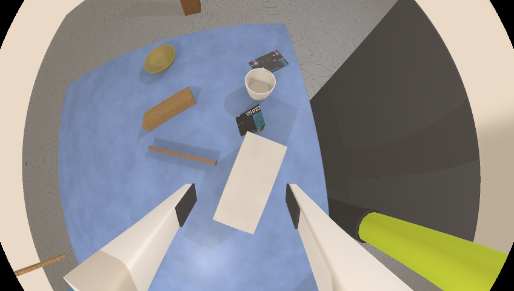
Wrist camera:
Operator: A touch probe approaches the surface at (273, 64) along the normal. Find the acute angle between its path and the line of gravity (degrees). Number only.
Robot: 0
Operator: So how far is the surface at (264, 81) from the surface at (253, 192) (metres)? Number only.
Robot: 0.241
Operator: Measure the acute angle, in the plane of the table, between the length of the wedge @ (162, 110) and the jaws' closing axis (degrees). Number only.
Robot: 29
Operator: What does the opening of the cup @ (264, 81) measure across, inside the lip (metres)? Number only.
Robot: 0.058
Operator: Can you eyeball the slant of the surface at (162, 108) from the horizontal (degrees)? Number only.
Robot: 33
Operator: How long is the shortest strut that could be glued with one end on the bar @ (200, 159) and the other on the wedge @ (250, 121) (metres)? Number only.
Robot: 0.070
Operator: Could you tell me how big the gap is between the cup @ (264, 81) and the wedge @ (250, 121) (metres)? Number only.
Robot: 0.019
